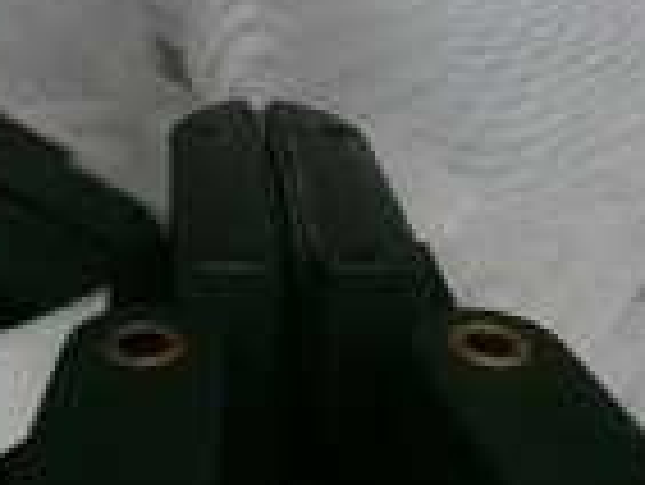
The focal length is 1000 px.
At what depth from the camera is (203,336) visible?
0.235ft

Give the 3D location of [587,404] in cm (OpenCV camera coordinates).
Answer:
(1.7, 1.1, 7.0)

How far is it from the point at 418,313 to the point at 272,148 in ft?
0.09

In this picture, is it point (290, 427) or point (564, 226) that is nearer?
point (290, 427)

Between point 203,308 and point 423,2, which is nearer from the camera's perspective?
point 203,308

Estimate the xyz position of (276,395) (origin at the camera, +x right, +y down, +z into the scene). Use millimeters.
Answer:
(-4, 13, 84)

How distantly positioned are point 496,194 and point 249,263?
0.15 meters

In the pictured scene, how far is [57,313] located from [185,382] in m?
0.05

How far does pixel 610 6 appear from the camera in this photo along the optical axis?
24.6 centimetres

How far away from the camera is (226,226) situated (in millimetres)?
85

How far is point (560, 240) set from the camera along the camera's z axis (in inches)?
8.49

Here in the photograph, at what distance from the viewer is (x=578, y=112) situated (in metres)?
0.24

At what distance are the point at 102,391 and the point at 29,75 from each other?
16.9 centimetres

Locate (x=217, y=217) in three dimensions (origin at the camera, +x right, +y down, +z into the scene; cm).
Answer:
(-0.9, -0.2, 8.6)

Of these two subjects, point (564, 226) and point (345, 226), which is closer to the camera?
point (345, 226)

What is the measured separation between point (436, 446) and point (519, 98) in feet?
0.57

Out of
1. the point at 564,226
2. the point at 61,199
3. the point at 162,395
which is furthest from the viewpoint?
the point at 564,226

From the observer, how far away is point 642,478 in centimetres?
6.4

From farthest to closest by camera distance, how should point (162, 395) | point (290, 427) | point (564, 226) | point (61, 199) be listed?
point (564, 226), point (61, 199), point (290, 427), point (162, 395)

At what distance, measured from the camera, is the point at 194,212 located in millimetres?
86

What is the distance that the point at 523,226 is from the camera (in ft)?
0.71

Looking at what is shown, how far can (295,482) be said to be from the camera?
8.7cm
